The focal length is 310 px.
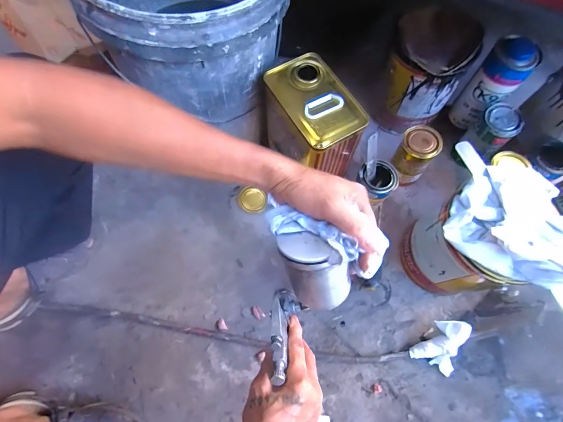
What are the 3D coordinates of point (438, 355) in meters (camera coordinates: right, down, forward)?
(0.281, 0.258, 0.561)

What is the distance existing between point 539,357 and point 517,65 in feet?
1.76

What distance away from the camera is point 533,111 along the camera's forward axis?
61.5cm

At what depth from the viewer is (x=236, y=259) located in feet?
2.14

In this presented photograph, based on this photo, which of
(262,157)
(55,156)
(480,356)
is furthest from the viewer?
(480,356)

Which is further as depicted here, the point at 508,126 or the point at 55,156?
the point at 508,126

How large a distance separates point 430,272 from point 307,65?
0.41 m

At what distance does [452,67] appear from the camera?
54.7 cm

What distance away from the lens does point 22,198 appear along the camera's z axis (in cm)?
38.1

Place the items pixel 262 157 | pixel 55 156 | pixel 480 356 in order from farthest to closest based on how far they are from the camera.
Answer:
pixel 480 356, pixel 55 156, pixel 262 157

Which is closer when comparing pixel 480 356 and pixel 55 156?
pixel 55 156

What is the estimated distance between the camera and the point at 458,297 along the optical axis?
0.62 m

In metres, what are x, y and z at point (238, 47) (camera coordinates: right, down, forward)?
(-0.058, -0.220, 0.420)

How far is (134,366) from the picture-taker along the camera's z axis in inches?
23.84

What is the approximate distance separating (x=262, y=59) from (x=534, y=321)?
62.9cm

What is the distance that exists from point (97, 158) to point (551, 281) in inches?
21.94

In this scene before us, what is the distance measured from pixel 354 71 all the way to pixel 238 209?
1.743 ft

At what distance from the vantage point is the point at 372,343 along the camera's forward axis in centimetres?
59.6

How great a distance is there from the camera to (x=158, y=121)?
30.2cm

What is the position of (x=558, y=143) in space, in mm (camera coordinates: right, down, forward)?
(525, -128, 595)

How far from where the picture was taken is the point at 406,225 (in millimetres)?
682

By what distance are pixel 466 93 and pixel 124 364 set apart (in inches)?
34.82
